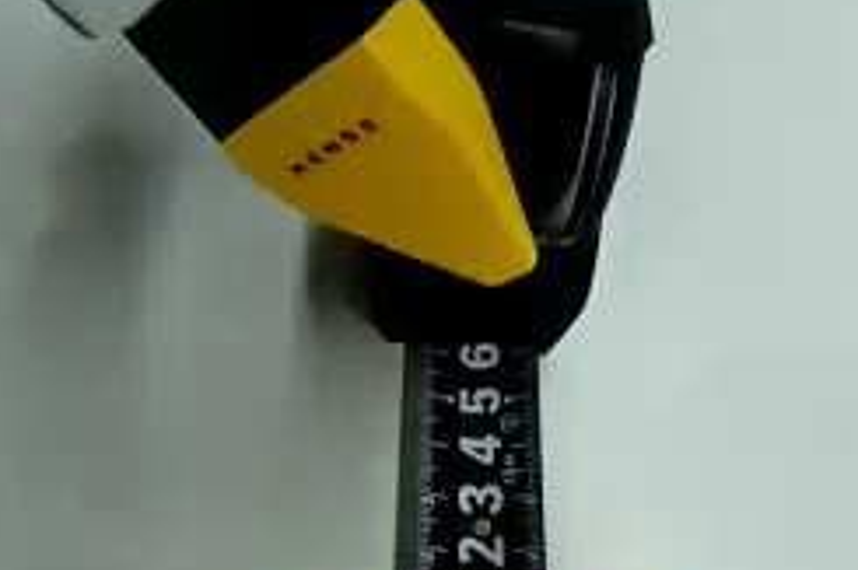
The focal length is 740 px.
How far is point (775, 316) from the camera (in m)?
0.173
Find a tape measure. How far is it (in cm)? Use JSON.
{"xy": [471, 396], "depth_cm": 14.0}
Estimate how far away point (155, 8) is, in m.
0.077
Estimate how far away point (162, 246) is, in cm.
16.7
